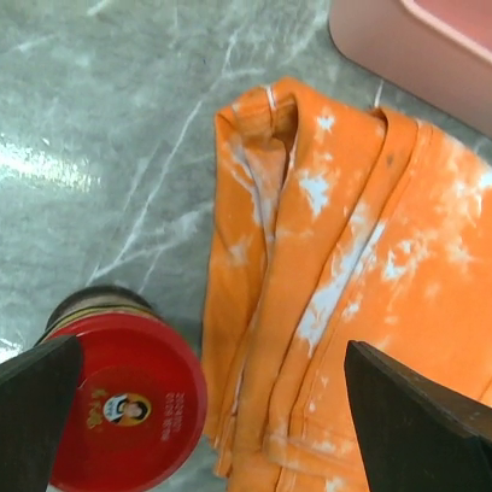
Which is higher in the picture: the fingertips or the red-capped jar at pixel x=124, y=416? In the picture, the fingertips appear higher than the red-capped jar at pixel x=124, y=416.
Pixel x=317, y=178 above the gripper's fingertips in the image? Yes.
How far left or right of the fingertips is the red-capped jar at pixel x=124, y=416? Close to 29 mm left.
